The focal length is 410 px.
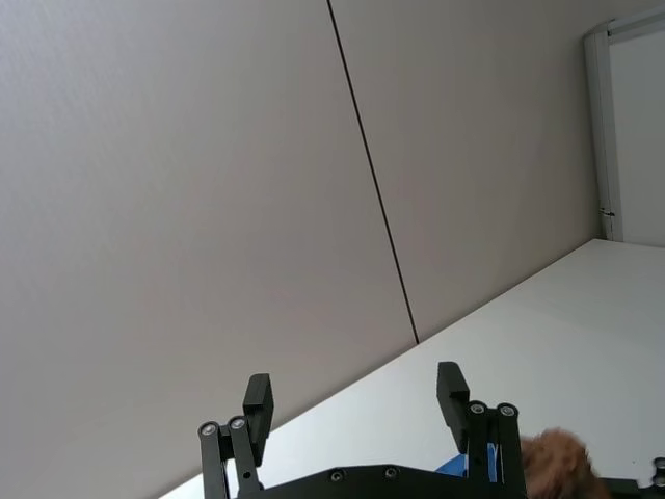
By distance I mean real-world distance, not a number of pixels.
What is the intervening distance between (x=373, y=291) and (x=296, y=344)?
12.7 centimetres

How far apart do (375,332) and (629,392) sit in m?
0.294

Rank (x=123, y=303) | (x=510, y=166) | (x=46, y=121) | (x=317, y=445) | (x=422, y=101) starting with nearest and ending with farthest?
(x=46, y=121)
(x=123, y=303)
(x=317, y=445)
(x=422, y=101)
(x=510, y=166)

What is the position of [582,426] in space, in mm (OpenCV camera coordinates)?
(246, 182, 402)

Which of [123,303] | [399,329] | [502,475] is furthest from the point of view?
[399,329]

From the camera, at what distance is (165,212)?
1.428 feet

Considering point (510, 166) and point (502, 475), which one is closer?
point (502, 475)

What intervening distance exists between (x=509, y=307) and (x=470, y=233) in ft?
0.424

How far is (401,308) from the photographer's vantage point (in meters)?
0.590

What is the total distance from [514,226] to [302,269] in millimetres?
373

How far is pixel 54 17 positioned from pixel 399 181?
1.351 ft

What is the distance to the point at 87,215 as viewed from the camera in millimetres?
403

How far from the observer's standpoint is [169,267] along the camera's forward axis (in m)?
0.445

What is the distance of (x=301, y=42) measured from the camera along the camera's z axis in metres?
0.475

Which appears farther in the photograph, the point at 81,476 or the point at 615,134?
the point at 615,134

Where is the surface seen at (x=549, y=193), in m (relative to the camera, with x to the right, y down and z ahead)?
(0.365, -0.084, 0.691)

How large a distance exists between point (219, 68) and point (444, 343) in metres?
0.462

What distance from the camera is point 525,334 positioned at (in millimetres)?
560

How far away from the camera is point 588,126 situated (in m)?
0.708

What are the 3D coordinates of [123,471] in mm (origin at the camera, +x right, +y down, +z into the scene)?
(-236, 255, 453)

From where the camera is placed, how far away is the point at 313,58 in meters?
0.484

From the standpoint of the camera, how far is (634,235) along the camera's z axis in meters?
0.688

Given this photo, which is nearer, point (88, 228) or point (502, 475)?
point (502, 475)
